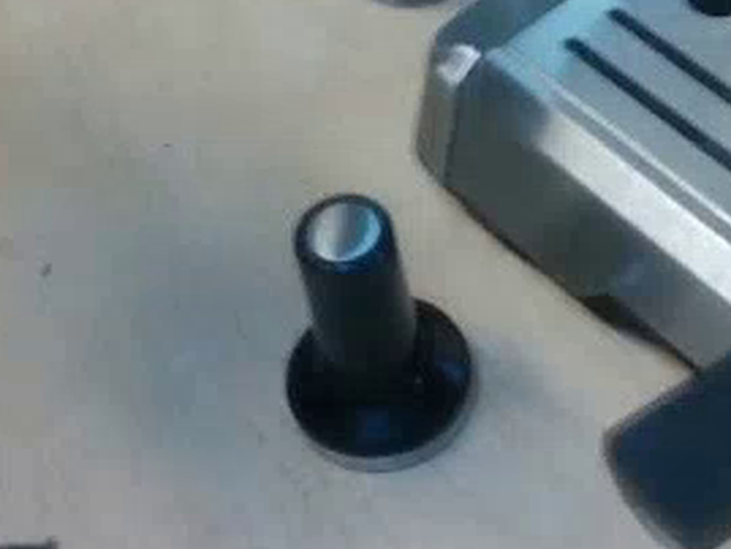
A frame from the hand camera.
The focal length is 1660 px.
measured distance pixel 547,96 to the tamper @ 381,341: 7.8 cm
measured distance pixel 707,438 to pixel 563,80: 20.0 cm
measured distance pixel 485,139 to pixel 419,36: 9.5 cm
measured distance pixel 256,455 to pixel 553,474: 7.9 cm
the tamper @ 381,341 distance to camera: 41.3 cm
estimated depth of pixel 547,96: 42.8 cm
